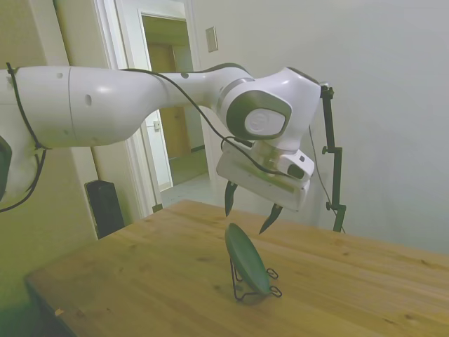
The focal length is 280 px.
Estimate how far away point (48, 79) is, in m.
0.334
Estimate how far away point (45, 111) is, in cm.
33.1
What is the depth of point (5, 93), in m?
0.319
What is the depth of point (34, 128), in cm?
33.5
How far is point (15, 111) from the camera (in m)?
0.323
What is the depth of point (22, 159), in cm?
34.9
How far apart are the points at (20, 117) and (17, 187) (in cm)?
9.0
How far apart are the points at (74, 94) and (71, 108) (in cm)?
3.6
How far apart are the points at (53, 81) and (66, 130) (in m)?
0.061
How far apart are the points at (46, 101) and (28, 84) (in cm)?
2.8
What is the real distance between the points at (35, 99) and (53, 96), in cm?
2.0
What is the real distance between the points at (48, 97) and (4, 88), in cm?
4.6
